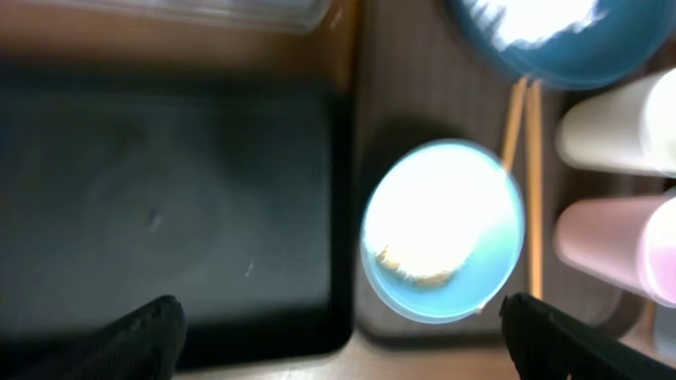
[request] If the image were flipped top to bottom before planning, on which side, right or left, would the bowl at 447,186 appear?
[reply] Right
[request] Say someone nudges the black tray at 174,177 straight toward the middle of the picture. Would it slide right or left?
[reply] Right
